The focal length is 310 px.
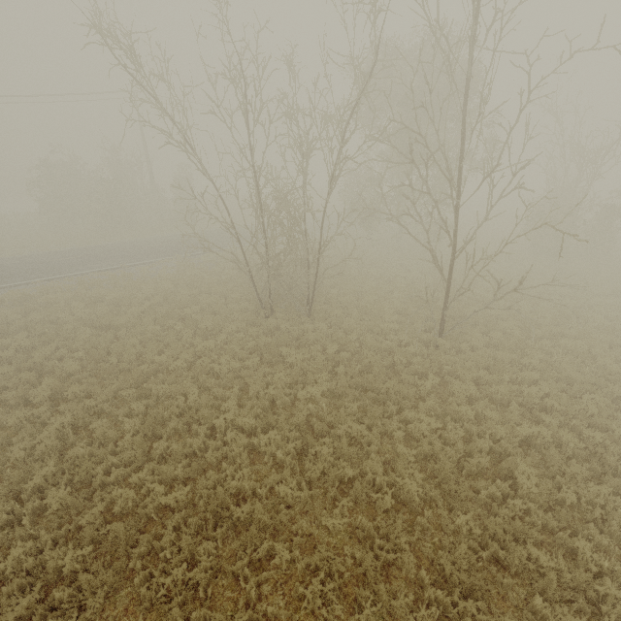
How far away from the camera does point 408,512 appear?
704 centimetres

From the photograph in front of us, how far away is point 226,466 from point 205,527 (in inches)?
53.3

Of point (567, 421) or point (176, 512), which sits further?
point (567, 421)

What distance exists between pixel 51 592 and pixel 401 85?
27.9 meters

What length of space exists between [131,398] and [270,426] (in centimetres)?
464

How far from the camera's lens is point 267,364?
11.9m

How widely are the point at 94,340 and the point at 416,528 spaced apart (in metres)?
12.9

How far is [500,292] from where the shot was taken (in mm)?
17375

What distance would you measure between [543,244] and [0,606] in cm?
2909

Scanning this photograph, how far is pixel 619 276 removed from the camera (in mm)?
19016

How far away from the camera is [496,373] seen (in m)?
10.7

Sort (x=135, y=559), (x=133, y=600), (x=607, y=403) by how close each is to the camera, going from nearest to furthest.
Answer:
(x=133, y=600) → (x=135, y=559) → (x=607, y=403)

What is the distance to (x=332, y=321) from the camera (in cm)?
1448

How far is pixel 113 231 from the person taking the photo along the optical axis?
1190 inches

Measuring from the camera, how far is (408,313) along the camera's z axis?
14.8 metres

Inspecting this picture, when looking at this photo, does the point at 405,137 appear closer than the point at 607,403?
No

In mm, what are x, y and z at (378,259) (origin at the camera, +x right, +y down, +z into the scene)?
(4806, -3579, 21812)

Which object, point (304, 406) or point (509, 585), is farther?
point (304, 406)

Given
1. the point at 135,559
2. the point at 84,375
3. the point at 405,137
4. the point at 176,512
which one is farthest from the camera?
the point at 405,137

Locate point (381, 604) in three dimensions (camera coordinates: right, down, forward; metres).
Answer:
(1.23, 5.07, 5.36)

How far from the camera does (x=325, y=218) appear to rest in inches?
1374
